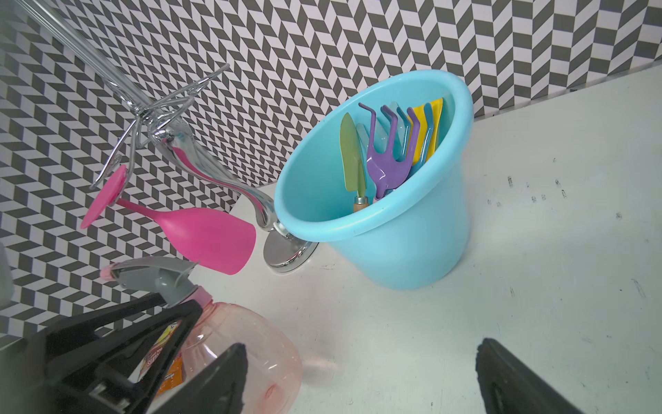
- how far r the fingers from the blue bucket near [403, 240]
- ~0.126 meters
- For the TCP to reach the purple fork, what translation is needed in the TCP frame?
- right: 0.043 meters; up: 0.006 meters; forward: 0.214 meters
- Sideways, where's the chrome stand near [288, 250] compared to the fingertips?
- left: 0.120 meters
